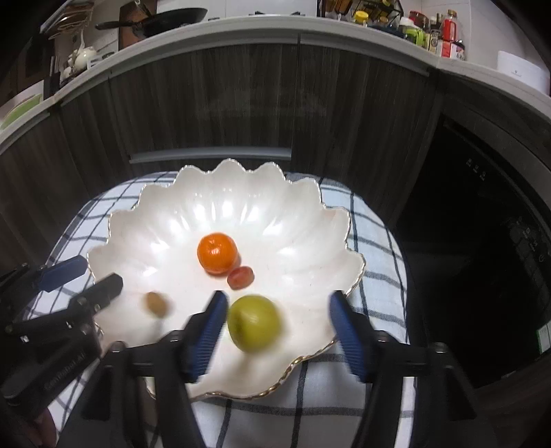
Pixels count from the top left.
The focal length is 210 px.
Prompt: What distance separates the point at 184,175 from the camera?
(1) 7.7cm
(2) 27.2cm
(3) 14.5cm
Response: 2

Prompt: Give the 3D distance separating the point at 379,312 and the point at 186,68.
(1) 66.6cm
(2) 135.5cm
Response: 1

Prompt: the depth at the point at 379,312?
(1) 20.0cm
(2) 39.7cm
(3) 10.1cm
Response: 1

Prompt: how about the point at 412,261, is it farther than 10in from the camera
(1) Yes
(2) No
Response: 1

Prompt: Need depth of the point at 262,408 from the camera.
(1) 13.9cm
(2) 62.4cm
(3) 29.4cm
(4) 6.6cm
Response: 1

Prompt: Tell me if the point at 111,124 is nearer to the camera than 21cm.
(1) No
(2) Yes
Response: 1

